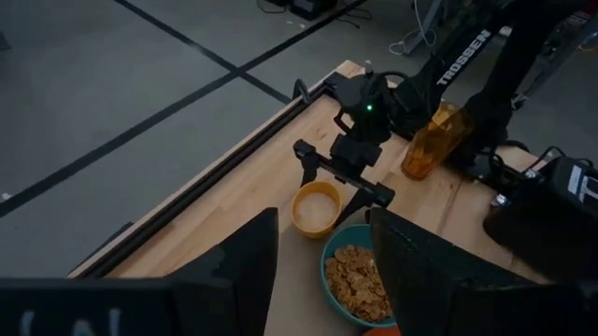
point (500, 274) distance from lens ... 0.2 ft
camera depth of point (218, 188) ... 1.9 ft
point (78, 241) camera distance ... 4.2 ft
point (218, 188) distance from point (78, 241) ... 3.6 ft
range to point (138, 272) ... 1.5 ft
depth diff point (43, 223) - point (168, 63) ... -2.6 ft
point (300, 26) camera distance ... 8.8 ft
